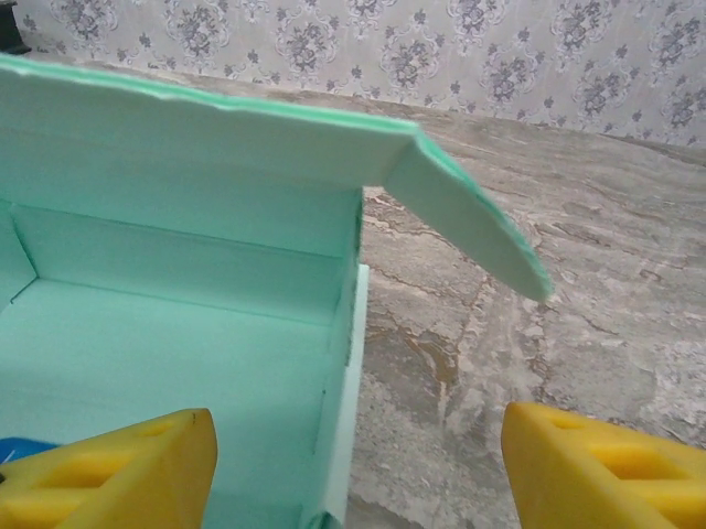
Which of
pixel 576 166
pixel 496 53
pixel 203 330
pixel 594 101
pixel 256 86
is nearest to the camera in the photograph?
pixel 203 330

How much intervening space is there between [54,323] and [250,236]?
9.9 centimetres

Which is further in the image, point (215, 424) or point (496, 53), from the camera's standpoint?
point (496, 53)

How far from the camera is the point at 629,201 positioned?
363 millimetres

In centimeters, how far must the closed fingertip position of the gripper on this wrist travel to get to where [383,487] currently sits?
7.2

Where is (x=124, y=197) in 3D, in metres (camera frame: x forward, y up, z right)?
(0.156, 0.025, -0.084)

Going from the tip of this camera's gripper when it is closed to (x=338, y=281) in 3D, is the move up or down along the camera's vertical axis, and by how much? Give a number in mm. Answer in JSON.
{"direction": "up", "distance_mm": 29}

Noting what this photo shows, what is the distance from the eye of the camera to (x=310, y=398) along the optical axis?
0.171 meters

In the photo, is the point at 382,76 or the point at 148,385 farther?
the point at 382,76

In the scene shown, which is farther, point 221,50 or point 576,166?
point 221,50

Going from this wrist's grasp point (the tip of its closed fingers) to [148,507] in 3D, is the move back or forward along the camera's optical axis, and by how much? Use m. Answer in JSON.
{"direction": "back", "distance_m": 0.026}

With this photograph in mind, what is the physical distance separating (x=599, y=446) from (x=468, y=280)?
18.0 centimetres

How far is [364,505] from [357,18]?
17.99 inches

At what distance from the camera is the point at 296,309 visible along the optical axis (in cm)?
19.6

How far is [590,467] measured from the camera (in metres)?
0.064

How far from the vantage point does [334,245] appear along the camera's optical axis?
6.29 inches

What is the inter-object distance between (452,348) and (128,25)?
47.4 centimetres

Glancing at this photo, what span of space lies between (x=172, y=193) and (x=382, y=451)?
0.397 ft

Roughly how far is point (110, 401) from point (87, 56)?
0.457m

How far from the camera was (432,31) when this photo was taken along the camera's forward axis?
458 mm

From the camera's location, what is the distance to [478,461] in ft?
0.537

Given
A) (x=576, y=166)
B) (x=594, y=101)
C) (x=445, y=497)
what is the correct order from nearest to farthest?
(x=445, y=497) → (x=576, y=166) → (x=594, y=101)

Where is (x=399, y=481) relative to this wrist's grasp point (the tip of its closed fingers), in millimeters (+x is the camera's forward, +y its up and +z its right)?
(60, -42, 15)

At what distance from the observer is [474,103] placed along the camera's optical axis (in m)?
0.507

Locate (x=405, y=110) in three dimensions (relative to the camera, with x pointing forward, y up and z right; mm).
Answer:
(452, 162, 53)

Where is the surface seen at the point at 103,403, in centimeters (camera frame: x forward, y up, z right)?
(15.9, -5.2, -9.4)

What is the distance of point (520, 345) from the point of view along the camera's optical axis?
0.214 m
